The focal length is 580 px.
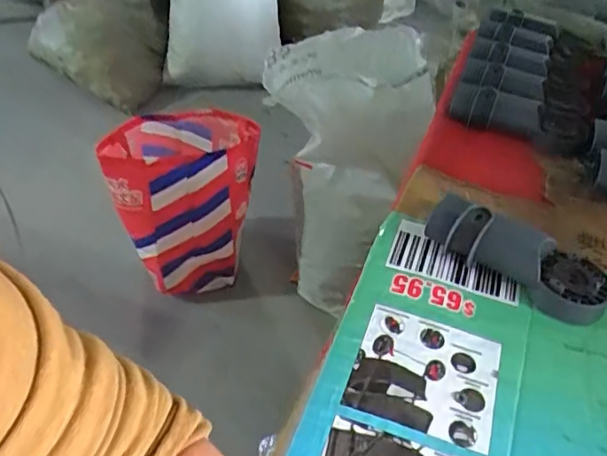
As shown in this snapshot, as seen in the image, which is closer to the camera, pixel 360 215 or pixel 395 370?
pixel 395 370

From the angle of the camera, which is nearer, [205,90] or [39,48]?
[205,90]

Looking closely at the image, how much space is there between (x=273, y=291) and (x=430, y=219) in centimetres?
99.9

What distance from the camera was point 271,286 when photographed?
59.54 inches

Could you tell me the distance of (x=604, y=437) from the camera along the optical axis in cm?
39.7

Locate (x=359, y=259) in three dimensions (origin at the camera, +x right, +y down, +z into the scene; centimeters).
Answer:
(12.5, 7.1, 130.0)

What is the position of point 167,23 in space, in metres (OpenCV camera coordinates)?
(-0.474, -0.717, 2.078)

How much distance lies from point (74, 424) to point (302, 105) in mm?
885

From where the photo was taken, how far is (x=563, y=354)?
1.470ft

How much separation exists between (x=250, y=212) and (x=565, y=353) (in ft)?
4.237

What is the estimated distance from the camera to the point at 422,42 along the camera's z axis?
1108mm

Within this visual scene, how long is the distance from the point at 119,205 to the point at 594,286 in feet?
3.324

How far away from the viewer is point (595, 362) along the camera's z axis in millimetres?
444

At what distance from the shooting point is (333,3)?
1708mm

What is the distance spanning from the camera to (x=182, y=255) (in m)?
1.322

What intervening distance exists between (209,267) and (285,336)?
0.793 ft

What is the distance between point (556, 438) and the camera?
0.396m

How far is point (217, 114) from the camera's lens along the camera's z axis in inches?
53.58

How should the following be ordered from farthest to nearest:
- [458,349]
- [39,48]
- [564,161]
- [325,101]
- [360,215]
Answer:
[39,48] → [360,215] → [325,101] → [564,161] → [458,349]

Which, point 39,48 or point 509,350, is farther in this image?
point 39,48

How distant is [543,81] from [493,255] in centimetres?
36.3

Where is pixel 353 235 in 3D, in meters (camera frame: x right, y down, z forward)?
(0.111, 0.017, 1.293)

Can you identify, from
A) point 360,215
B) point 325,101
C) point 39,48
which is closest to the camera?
point 325,101
